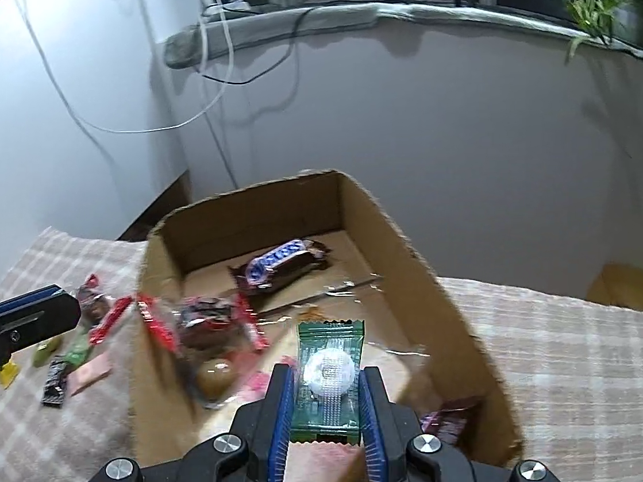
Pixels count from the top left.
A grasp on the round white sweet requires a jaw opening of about 1.9 cm.
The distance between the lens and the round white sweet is 12.5 cm.
